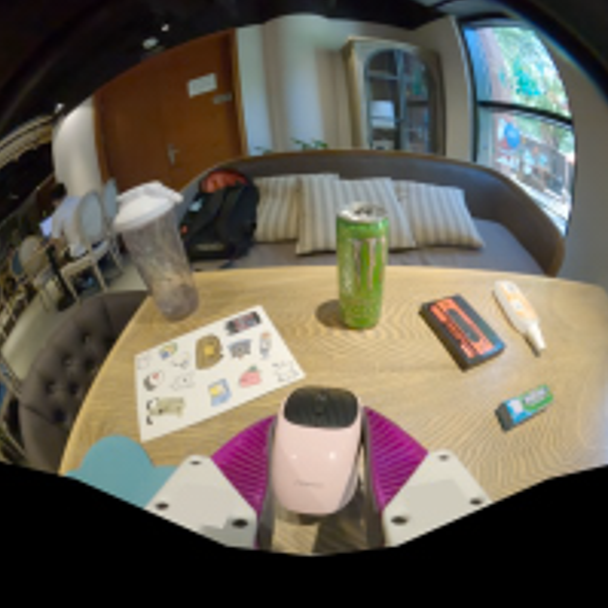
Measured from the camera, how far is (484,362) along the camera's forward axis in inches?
10.77

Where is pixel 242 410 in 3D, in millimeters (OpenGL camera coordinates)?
(-67, -115, -269)

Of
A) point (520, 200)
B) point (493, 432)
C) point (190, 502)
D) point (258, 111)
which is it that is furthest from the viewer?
point (258, 111)

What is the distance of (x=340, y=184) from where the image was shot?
1108mm

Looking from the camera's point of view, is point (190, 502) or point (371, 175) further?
point (371, 175)

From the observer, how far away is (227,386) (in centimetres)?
29.5

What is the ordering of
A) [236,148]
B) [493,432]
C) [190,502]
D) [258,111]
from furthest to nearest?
1. [236,148]
2. [258,111]
3. [493,432]
4. [190,502]

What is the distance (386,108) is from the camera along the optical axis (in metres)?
1.780

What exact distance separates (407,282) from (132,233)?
1.393 ft

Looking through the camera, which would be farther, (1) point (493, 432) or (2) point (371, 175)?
(2) point (371, 175)

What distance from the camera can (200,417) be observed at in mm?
263

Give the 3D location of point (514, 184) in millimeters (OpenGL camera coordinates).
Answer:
(1082, 637, -937)

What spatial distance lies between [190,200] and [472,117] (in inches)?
85.66

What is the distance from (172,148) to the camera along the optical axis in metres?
2.341

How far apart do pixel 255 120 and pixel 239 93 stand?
0.380m

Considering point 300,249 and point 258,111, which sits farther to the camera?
point 258,111

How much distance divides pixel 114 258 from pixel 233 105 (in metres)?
2.023

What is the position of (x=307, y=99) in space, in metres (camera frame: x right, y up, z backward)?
(0.011, 1.994, -2.018)

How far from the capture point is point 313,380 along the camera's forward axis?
0.961ft

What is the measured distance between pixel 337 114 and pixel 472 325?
8.739 ft

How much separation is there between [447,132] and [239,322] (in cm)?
255.8

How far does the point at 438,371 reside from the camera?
0.917 feet

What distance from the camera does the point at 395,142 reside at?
78.43 inches
